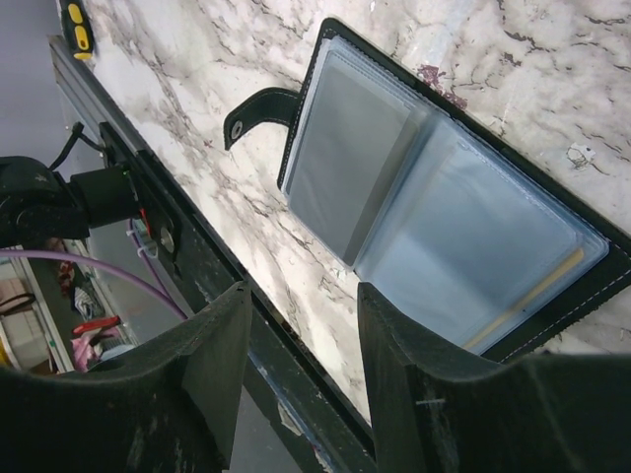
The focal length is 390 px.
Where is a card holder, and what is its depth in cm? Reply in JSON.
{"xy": [471, 240], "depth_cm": 14.8}
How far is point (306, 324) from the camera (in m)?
0.282
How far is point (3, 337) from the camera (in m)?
1.846
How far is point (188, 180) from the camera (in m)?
0.352
